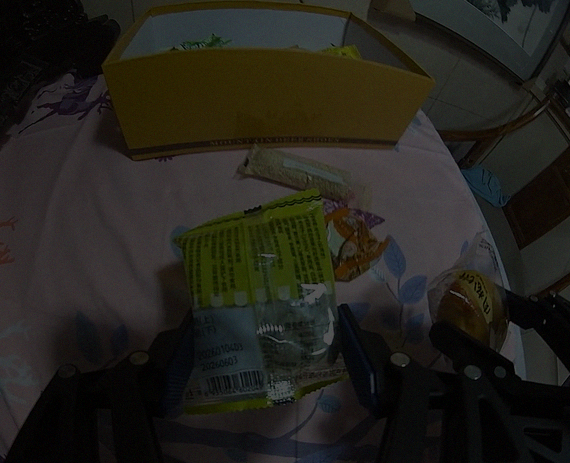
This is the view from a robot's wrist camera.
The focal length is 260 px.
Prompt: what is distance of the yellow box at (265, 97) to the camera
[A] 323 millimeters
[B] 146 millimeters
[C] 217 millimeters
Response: C

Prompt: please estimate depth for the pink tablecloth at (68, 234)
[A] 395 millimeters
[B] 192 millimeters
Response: B

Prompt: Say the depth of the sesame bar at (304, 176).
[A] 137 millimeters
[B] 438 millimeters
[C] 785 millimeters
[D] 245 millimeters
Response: D

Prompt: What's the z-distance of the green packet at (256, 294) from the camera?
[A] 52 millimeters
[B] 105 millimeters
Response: B

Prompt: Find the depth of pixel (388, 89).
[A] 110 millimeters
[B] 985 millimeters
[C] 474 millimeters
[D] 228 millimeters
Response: D

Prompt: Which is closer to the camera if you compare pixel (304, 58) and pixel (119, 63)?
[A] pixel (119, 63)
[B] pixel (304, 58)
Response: A

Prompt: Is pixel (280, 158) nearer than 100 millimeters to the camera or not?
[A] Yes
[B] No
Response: B

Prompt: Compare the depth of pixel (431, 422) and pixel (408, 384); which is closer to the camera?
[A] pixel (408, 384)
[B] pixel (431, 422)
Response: A

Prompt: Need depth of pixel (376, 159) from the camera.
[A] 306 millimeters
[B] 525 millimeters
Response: A

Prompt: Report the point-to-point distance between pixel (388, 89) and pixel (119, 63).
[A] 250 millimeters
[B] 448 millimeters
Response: A

